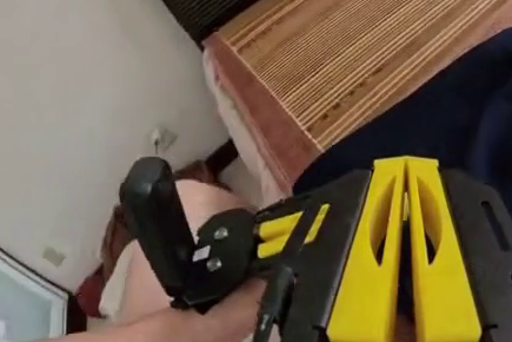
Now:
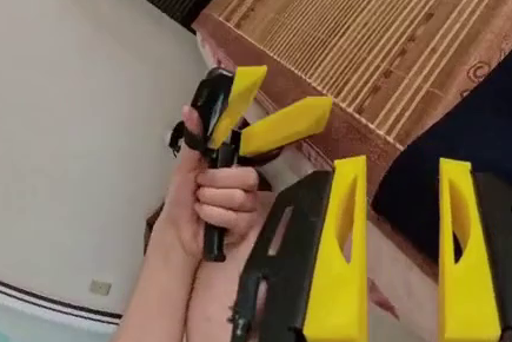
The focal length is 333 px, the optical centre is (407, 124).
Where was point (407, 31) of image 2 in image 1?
[362, 77]
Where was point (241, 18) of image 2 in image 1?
[244, 46]
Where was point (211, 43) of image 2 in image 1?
[214, 61]
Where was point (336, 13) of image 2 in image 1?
[316, 56]
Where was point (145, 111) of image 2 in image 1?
[140, 108]
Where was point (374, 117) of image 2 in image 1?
[318, 135]
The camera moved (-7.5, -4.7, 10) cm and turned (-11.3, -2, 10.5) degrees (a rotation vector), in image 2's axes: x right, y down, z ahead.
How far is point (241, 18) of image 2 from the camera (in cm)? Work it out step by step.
Match in image 1: (244, 46)
Lens distortion: too large to triangulate
Depth by eye ≈ 71.2 cm
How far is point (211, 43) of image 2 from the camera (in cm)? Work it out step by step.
Match in image 1: (214, 61)
Lens distortion: too large to triangulate
Depth by eye ≈ 74.6 cm
